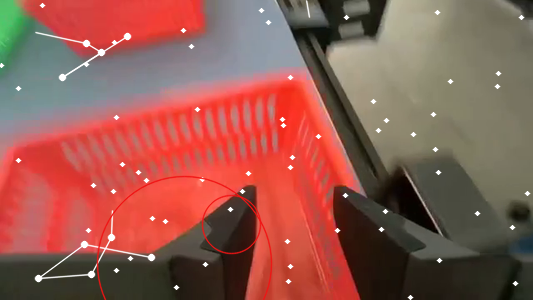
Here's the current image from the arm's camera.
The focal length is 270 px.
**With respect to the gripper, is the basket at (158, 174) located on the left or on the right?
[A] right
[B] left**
[B]

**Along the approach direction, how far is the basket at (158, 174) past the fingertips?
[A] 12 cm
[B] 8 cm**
[B]

